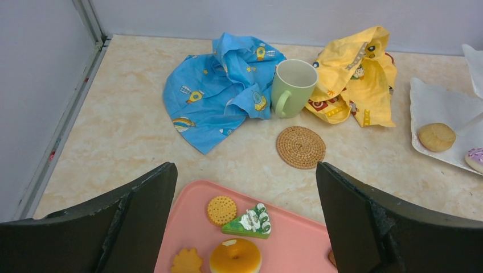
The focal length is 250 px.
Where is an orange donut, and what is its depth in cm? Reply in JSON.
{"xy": [235, 258], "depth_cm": 32.4}
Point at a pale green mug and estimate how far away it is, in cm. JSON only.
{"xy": [290, 99], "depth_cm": 46.7}
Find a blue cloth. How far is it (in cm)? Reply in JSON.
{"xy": [217, 93], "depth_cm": 52.9}
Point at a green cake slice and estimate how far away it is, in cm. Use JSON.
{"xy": [250, 226], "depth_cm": 35.3}
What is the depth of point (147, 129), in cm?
47.8
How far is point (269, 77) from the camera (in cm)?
59.5
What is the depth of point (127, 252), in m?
0.089
